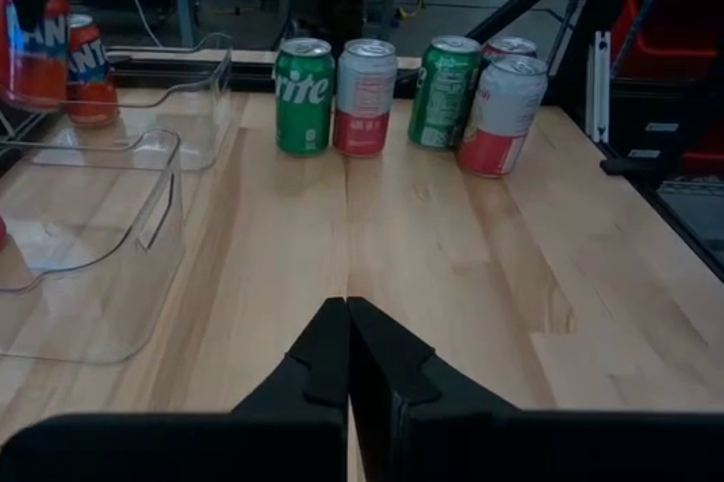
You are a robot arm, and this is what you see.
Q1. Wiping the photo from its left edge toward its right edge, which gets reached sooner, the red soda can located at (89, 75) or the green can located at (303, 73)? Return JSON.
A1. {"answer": "the red soda can"}

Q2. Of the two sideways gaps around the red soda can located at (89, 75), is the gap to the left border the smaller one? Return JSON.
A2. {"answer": "yes"}

